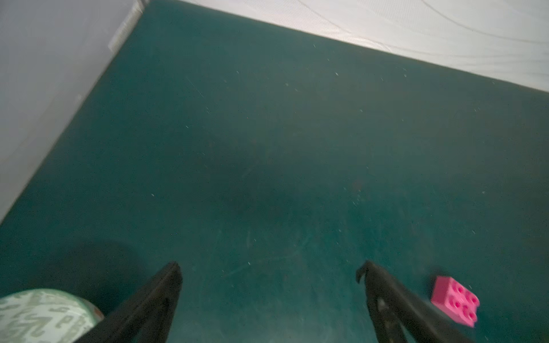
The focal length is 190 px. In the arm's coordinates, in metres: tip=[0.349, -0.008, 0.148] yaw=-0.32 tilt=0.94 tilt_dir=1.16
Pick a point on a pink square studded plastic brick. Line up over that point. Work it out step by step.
Pink square studded plastic brick: at (452, 298)
Spot straight below the gripper: (257, 272)
Error right in the picture ≈ 0.218 m
Error up in the picture ≈ -0.025 m
Picture right, in the arm's axes = (cos(yaw), sin(yaw)) = (cos(-0.32), sin(-0.32)) = (0.949, -0.315)
Picture up, in the arm's axes = (-sin(yaw), cos(yaw)) = (0.315, 0.949)
Move = error right * picture right + error up * picture up = 0.218 * (0.949, -0.315) + (-0.025) * (0.315, 0.949) = (0.199, -0.092) m
New position = tip + move = (0.349, -0.008) + (0.199, -0.092) = (0.548, -0.100) m
Distance to move = sqrt(0.199^2 + (-0.092)^2) = 0.219 m
Lined up before moving (within 0.02 m)? 0.219 >= 0.02, so no
